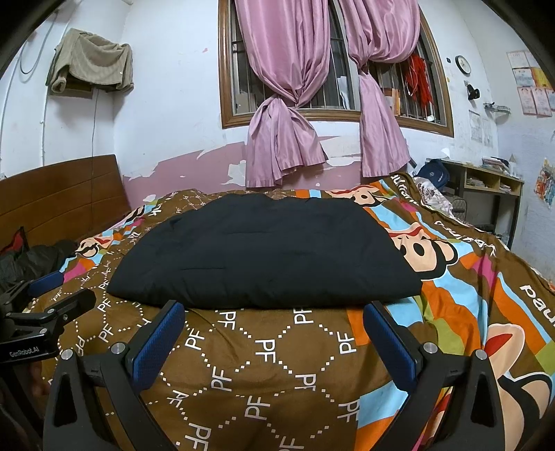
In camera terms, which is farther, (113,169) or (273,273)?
(113,169)

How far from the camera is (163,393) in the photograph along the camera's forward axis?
190 mm

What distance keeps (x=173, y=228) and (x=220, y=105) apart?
1112 millimetres

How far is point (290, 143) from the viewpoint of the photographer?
114.3 centimetres

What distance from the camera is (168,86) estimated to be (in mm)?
1041

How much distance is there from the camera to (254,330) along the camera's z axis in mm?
268

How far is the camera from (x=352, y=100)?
1.118 m

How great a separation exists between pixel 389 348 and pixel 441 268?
0.535 m

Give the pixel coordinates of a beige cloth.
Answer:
(93, 62)

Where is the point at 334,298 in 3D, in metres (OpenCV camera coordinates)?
(0.080, 0.075, 0.265)

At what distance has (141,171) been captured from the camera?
1282 millimetres

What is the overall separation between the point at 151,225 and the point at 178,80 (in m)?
1.062

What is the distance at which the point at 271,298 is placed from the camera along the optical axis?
0.893ft

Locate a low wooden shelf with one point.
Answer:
(486, 183)

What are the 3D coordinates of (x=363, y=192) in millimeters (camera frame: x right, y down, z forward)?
(479, -265, 1059)

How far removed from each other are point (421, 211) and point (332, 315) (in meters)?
0.810

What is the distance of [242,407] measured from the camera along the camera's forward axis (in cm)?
17.8

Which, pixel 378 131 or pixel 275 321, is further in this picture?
pixel 378 131
